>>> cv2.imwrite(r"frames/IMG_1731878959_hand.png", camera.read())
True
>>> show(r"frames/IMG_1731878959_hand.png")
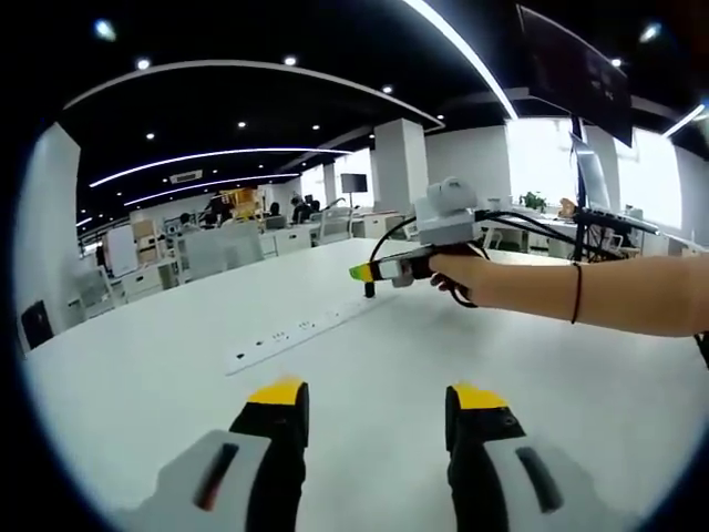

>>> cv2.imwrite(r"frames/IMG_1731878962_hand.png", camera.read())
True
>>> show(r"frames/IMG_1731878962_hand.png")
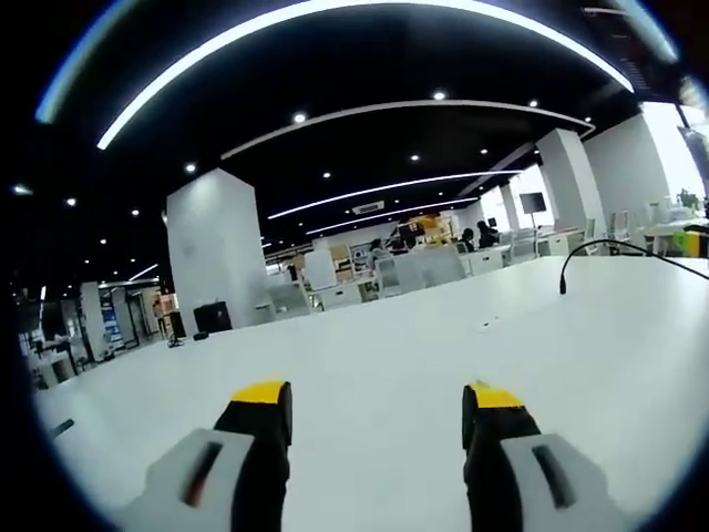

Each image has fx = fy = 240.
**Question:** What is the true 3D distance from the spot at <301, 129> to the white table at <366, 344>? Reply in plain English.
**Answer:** The distance separating the spot at <301, 129> and the white table at <366, 344> is roughly 315.4 centimetres.

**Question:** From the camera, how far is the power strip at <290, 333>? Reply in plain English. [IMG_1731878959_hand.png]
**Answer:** Looking through the camera, the power strip at <290, 333> is about 29.9 centimetres away.

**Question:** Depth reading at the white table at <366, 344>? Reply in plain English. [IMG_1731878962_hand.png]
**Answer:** The estimated depth of the white table at <366, 344> from the camera is 48.5 centimetres.

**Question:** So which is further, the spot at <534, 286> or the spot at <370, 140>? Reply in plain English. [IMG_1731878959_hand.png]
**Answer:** Comparing how far the spot at <534, 286> and the spot at <370, 140> are from the camera, the farther is the spot at <370, 140>.

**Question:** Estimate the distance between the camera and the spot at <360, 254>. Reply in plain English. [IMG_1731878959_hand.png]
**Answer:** The depth of the spot at <360, 254> is 75.7 centimetres.

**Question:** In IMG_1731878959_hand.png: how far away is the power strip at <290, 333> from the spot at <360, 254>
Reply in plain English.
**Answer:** The distance separating the spot at <360, 254> and the power strip at <290, 333> is roughly 48.5 centimetres.

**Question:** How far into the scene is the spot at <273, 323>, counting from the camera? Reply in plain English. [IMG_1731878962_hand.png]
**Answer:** The distance between the lens and the spot at <273, 323> is 98.4 centimetres.

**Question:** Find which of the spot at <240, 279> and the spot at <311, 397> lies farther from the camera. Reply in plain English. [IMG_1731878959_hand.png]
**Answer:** Between the spot at <240, 279> and the spot at <311, 397>, the one lying at greater depth is the spot at <240, 279>.

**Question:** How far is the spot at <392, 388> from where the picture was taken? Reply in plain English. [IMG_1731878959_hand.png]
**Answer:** The distance between the camera and the spot at <392, 388> comes out to 19.0 centimetres.

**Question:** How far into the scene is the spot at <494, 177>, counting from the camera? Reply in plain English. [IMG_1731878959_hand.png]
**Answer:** From the lens, the spot at <494, 177> is about 393.9 centimetres away.

